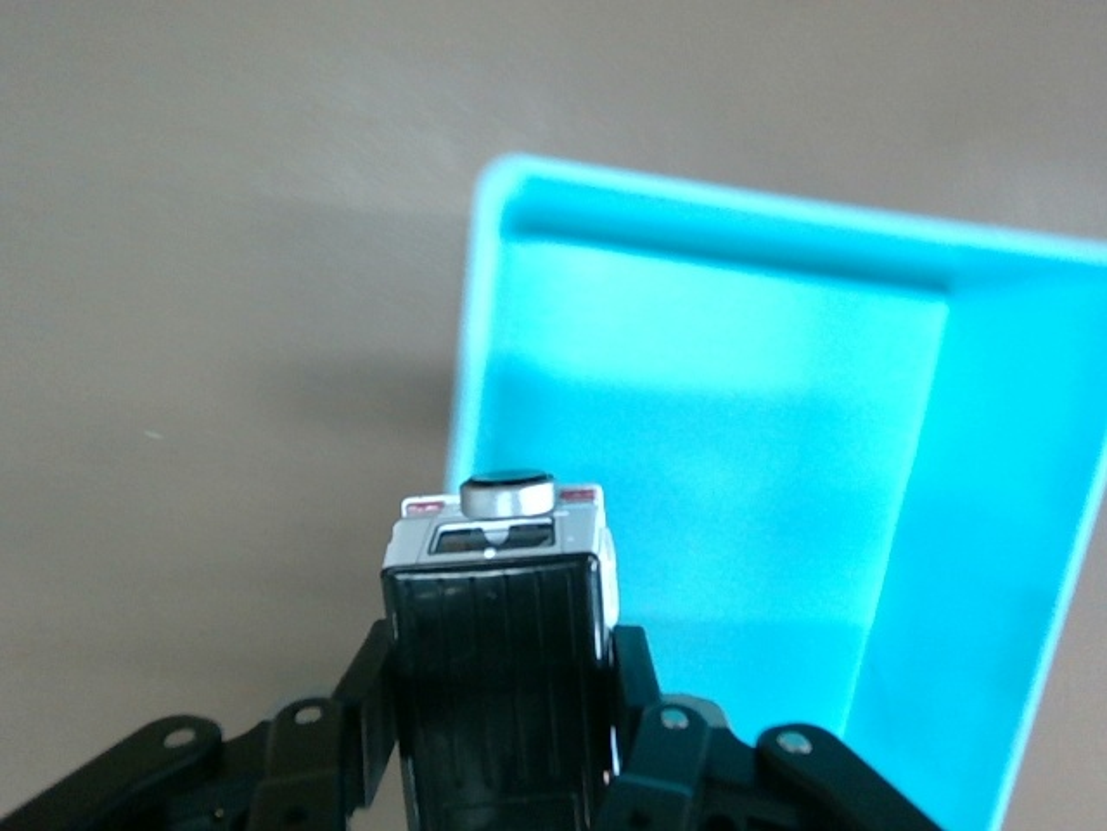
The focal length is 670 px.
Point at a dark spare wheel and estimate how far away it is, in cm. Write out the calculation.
Position in the image: (505, 494)
Opposite edges: (461, 500), (554, 493)
Apparent size = √((554 − 461)² + (500 − 493)²) = 93 px
Actual size ≈ 2.1 cm
Distance = focal length × actual size / apparent size = 670 × 2.1 / 93 = 15.1 cm
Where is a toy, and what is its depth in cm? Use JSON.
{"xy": [499, 599], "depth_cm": 13.4}
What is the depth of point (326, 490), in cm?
33.1
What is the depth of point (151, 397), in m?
0.32
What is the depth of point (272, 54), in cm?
29.2
